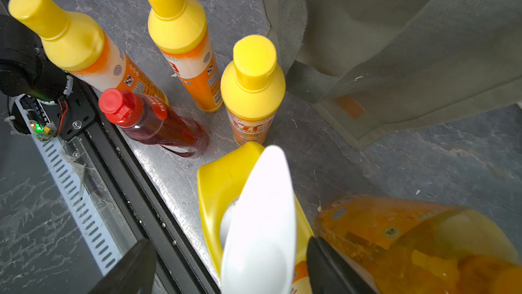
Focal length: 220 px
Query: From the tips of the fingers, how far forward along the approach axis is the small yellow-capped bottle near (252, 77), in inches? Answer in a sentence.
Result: The forward offset of the small yellow-capped bottle near (252, 77) from the gripper's fingertips along the gripper's pointing direction is 2.9 inches.
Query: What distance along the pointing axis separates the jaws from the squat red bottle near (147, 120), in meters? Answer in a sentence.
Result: Projected onto the approach axis, the distance from the fingertips to the squat red bottle near (147, 120) comes to 0.120 meters.
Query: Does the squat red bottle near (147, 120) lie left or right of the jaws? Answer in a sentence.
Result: To reach the squat red bottle near (147, 120), the hand has to go left.
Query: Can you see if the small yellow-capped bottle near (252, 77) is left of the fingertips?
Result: Nope
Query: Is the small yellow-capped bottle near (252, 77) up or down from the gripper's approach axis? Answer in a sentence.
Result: In the tool frame, pointing straight at the small yellow-capped bottle near (252, 77) requires the gripper to move up.
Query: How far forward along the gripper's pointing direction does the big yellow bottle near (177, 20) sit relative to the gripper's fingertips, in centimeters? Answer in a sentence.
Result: Along where the gripper points, the separation between its tips and the big yellow bottle near (177, 20) is 13.4 centimeters.
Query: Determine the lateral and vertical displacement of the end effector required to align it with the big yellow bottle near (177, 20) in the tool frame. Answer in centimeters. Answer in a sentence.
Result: In the gripper frame, pointing the fingers straight at the big yellow bottle near (177, 20) calls for a shift of 4.5 centimeters left and 8.1 centimeters up.
